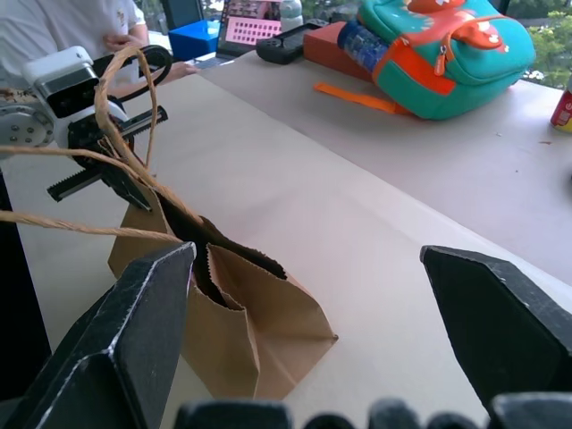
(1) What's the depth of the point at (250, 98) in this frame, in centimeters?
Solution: 63.0 cm
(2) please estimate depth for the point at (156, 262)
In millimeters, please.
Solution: 80 mm
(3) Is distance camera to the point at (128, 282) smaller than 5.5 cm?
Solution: no
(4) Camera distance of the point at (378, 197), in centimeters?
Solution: 41.4 cm
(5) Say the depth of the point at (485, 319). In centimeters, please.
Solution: 7.5 cm
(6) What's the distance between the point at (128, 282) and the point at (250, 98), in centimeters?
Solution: 60.3 cm
